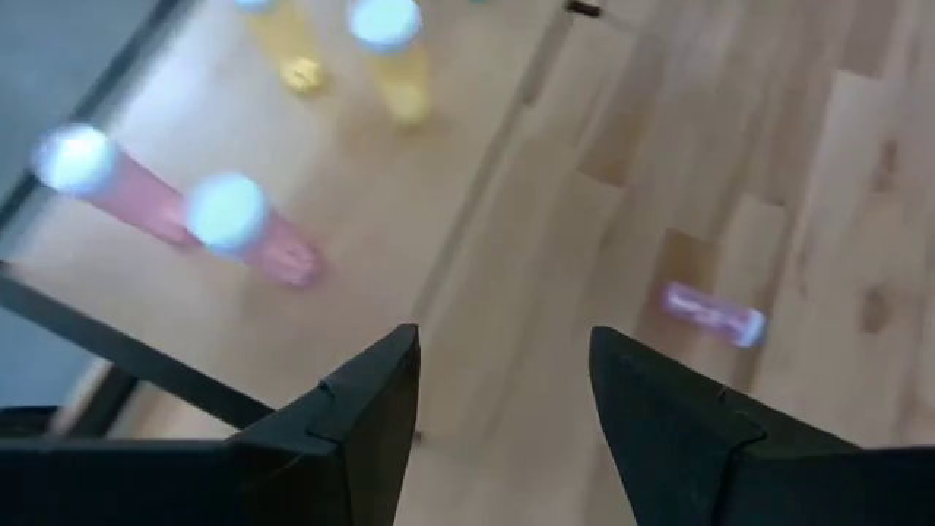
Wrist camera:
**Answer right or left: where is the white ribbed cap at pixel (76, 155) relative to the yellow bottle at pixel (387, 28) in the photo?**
left

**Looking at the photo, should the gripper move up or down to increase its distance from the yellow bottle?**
down

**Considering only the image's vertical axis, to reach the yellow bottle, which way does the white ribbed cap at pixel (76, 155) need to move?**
up

